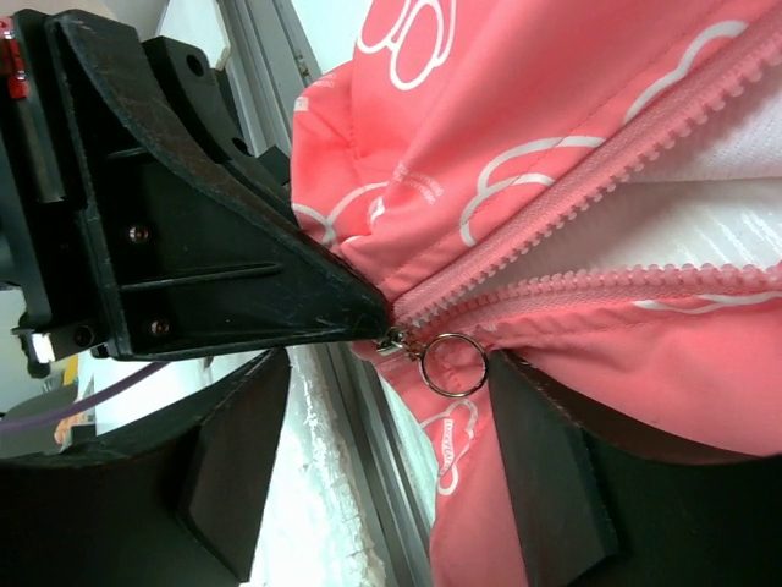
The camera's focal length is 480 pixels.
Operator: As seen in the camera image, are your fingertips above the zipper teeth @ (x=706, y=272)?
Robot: No.
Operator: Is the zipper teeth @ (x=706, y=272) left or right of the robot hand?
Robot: Right.
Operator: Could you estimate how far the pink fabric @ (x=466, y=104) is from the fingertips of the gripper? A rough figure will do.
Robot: Around 8cm.
